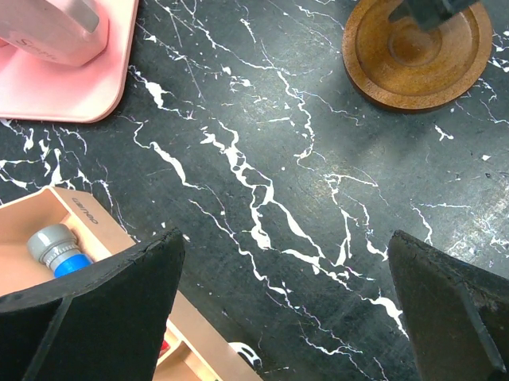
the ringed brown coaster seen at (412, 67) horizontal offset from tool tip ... right: 10cm
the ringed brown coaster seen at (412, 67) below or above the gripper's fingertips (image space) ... above
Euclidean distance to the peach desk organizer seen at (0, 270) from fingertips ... 23cm
